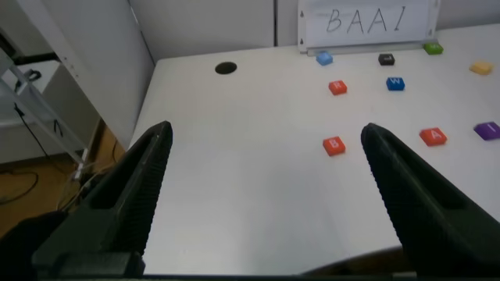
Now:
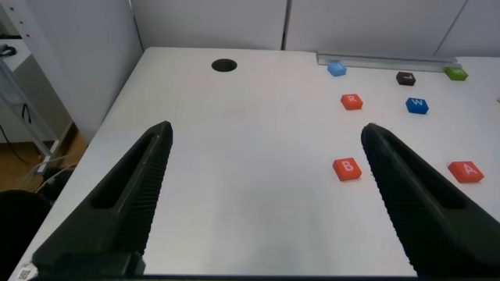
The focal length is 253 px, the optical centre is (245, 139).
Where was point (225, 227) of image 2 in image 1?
[240, 200]
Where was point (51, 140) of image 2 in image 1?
[82, 149]
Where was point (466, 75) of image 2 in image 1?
[441, 49]
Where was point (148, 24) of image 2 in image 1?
[155, 40]
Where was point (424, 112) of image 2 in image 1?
[402, 89]
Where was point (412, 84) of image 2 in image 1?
[392, 64]
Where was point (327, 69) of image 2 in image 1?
[316, 60]
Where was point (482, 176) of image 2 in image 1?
[446, 139]
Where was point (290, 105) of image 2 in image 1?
[284, 97]
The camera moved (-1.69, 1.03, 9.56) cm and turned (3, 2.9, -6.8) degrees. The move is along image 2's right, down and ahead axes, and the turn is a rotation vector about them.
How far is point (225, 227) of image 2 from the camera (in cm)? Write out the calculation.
Same point in image 1: (240, 200)
Lens distortion: small
With the camera's turn undone = (240, 200) rotated by (-3, -2.9, 6.8) degrees = (219, 213)
Parallax in y = 213 - 227 = -14 px
Pixels from centre = 213 - 139 = 74 px
Depth = (focal length · move down - pixels from centre · move ahead) / parallax = (253 · 1.03 - 74 · 9.56) / (-14) = (260.59 - 707.44) / (-14) = -446.85 / (-14) = 31.9 cm
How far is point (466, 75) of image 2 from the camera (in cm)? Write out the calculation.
Same point in image 1: (441, 49)
Lens distortion: small
With the camera's turn undone = (441, 49) rotated by (-3, -2.9, 6.8) degrees = (427, 88)
Parallax in x = 427 - 466 = -39 px
Pixels from centre = 427 - 245 = 182 px
Depth = (focal length · move right - pixels from centre · move ahead) / parallax = (253 · (-1.69) - 182 · 9.56) / (-39) = (-427.57 - 1739.92) / (-39) = -2167.49 / (-39) = 55.6 cm
